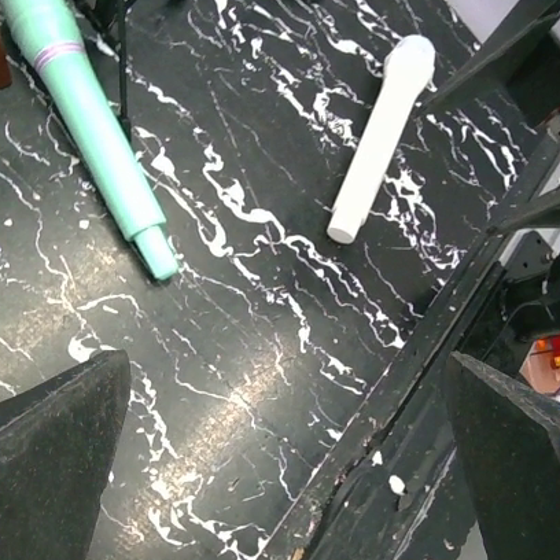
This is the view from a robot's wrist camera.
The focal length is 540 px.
[request] Could you work out how far sideways the hand needs to shift to line up with the white microphone at 383,137?
[reply] 83 millimetres right
[request] How far must you still advance to be level with the white microphone at 383,137?
[reply] ~347 millimetres
